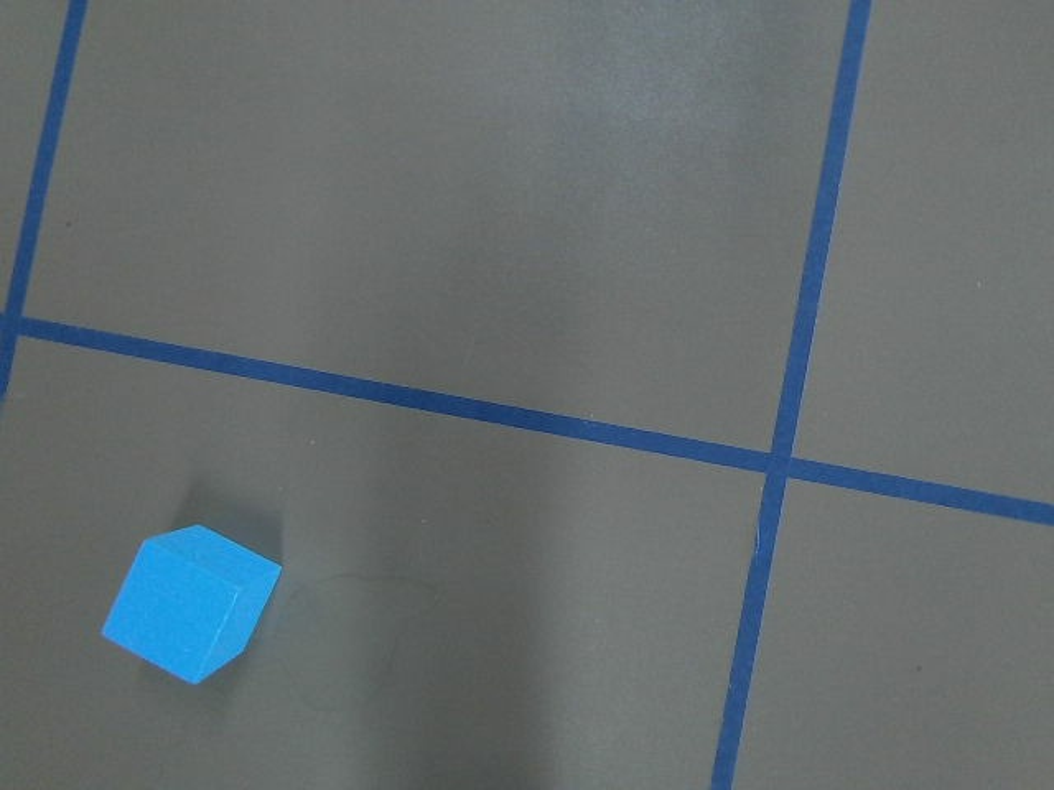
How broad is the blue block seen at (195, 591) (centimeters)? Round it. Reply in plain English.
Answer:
Approximately 6 centimetres.
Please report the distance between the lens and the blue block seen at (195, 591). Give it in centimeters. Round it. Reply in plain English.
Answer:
Its depth is about 34 centimetres.
